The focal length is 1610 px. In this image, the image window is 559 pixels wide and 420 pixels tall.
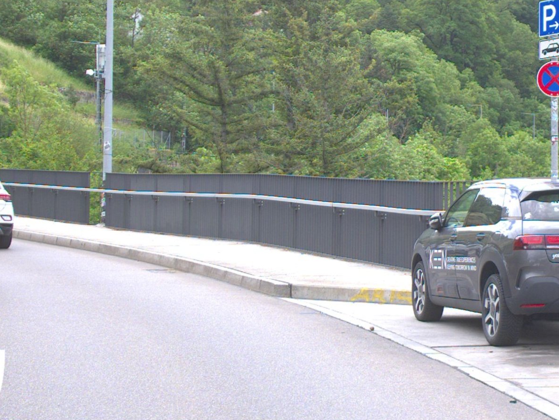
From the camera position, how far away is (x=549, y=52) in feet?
61.2

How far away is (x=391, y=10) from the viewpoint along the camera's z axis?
47349 millimetres

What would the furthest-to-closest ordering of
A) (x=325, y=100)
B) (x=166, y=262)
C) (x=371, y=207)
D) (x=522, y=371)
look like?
(x=325, y=100), (x=166, y=262), (x=371, y=207), (x=522, y=371)

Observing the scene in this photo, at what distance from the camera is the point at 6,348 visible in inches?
553

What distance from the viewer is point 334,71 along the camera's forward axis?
40773 mm

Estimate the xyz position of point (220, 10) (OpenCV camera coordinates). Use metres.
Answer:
(-1.97, -6.61, 53.86)

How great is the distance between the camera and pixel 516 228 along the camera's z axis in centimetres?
1428

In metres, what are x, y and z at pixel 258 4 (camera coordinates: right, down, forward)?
(-0.63, -6.11, 48.31)

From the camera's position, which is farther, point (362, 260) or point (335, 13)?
point (335, 13)

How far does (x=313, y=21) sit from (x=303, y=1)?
1.89 metres

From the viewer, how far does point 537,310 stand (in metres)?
13.7

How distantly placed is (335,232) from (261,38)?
26594mm

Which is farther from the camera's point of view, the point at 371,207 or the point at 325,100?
the point at 325,100

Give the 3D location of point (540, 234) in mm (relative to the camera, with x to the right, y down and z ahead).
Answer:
(2253, 206, 13851)

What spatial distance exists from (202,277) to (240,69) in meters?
28.7

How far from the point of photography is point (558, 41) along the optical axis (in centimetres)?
1863

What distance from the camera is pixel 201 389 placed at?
11.4 meters

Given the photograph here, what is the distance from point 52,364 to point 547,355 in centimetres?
414

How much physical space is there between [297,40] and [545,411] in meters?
36.6

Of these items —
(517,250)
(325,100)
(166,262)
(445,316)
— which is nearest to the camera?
(517,250)

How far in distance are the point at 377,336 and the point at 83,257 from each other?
1363 centimetres

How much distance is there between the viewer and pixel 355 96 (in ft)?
135
